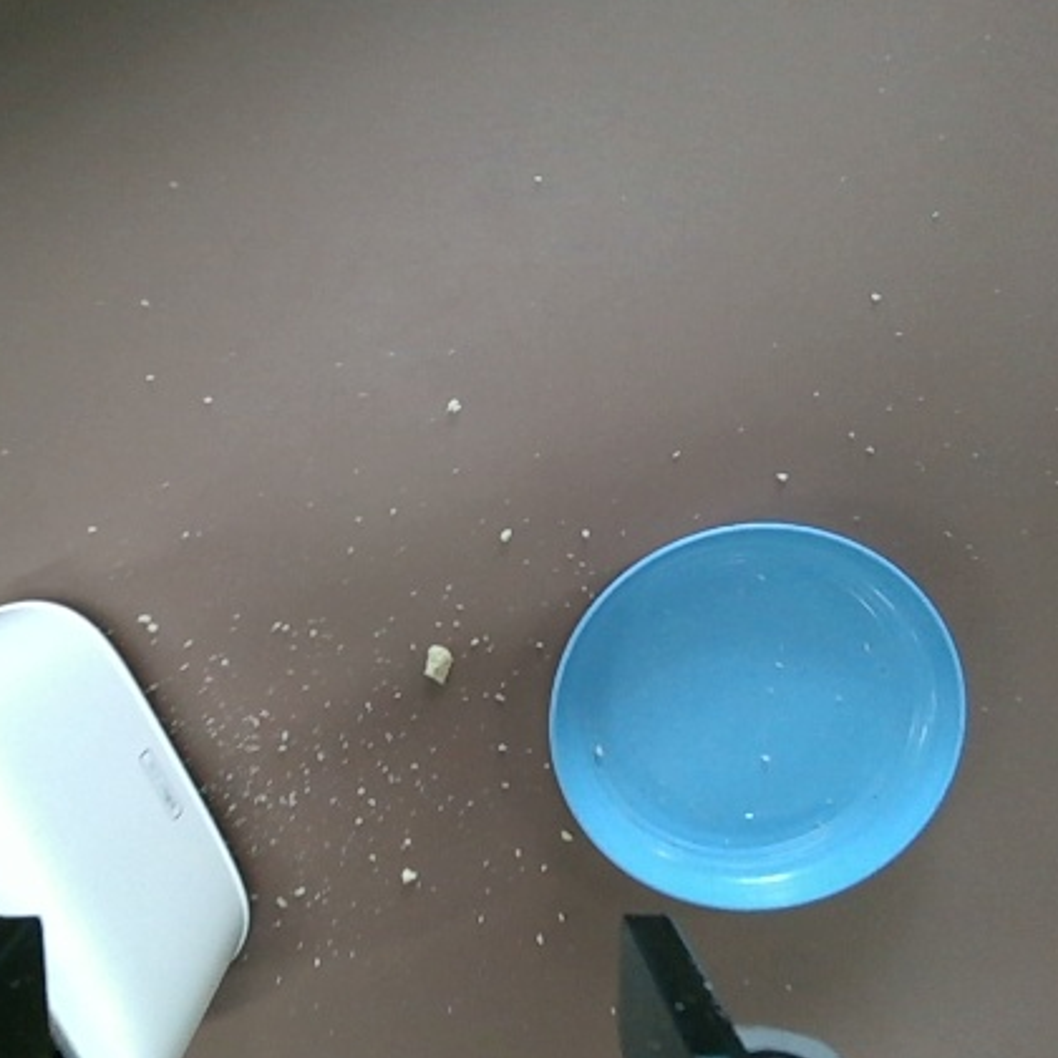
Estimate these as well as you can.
Prompt: Which side of centre would the blue plate at pixel (x=756, y=721) appear on in a copy of this photo wrongly mirrored left-to-right twice, left or right?
Response: right

Prompt: Does the blue plate at pixel (x=756, y=721) appear somewhere other than left of the photo's centre?
Response: yes

